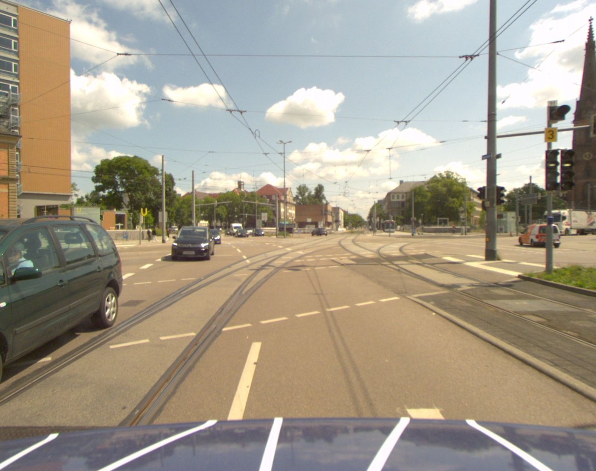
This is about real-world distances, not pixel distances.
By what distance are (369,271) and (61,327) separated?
1116 cm

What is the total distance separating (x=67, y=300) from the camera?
451cm

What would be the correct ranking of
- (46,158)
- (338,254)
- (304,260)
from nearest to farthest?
(304,260), (338,254), (46,158)

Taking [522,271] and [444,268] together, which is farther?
[444,268]

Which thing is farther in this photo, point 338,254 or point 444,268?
point 338,254

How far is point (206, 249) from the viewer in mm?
17206

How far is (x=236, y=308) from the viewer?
7.90 m

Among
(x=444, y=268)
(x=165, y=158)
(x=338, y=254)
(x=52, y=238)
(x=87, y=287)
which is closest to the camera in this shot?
(x=52, y=238)

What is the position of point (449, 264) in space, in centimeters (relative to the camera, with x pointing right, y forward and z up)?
(674, 1725, -127)

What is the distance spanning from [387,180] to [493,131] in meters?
15.3

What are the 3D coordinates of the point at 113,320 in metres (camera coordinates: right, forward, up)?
(-3.03, 5.98, -1.38)

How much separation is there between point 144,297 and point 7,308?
5.82 metres

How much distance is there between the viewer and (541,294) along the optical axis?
31.0 feet

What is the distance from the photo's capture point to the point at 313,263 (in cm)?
1796

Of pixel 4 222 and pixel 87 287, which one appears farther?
pixel 4 222

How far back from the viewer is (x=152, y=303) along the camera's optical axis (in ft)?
27.6

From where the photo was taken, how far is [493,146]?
53.2ft

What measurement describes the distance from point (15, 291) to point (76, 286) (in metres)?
0.90

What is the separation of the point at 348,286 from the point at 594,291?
18.8ft

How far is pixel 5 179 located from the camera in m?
35.2

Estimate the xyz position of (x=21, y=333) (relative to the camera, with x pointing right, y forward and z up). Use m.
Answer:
(-2.80, 3.65, -0.98)

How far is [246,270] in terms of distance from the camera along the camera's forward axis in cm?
1464

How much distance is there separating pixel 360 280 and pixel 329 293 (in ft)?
8.30
